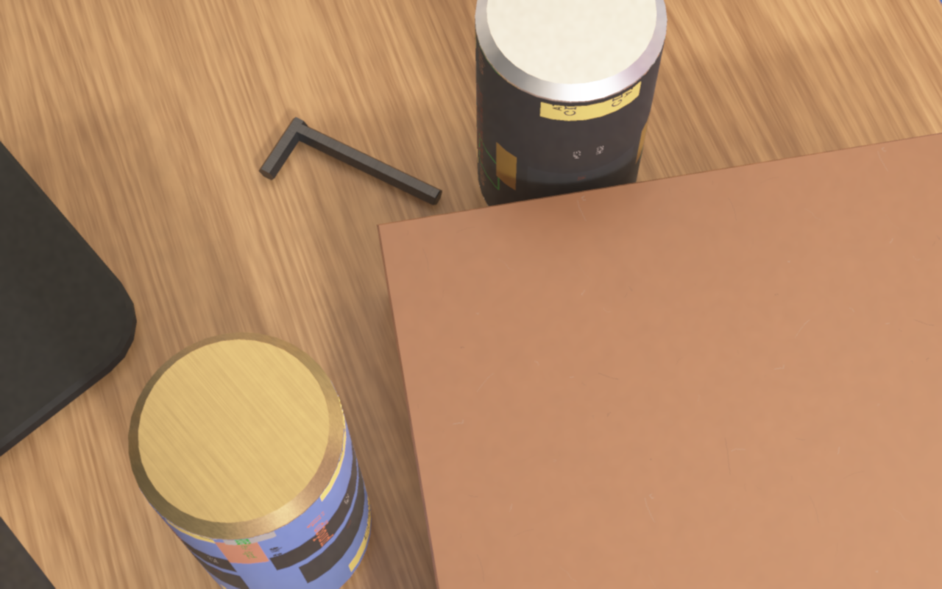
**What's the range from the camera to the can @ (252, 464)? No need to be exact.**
44cm

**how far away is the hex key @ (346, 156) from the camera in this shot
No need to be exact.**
61cm

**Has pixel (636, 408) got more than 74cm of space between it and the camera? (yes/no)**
no

